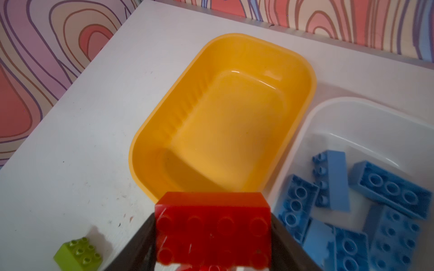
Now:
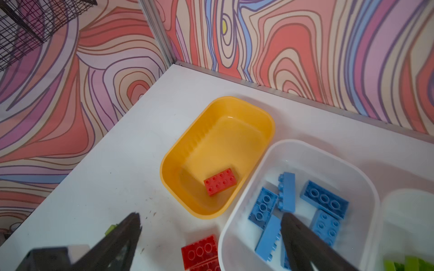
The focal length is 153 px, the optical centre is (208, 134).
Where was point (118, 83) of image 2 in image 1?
[60, 27]
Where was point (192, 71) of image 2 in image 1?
[174, 8]
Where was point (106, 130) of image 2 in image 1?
[56, 100]
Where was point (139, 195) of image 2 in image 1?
[106, 192]
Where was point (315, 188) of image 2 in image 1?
[376, 172]
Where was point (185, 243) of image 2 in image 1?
hidden
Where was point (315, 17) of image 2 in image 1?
out of view
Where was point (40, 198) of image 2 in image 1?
out of view
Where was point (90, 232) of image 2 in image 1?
[39, 249]
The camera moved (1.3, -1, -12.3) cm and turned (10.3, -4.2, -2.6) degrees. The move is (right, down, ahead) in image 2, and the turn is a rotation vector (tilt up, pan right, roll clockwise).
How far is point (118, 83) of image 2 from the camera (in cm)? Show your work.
Match in image 1: (60, 27)
Lens distortion: small, but non-square pixels can throw off triangulation
Estimated depth ≈ 52.9 cm
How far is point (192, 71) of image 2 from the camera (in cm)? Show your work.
Match in image 1: (174, 8)
Lens distortion: small, but non-square pixels can throw off triangulation
Estimated depth ≈ 55.9 cm
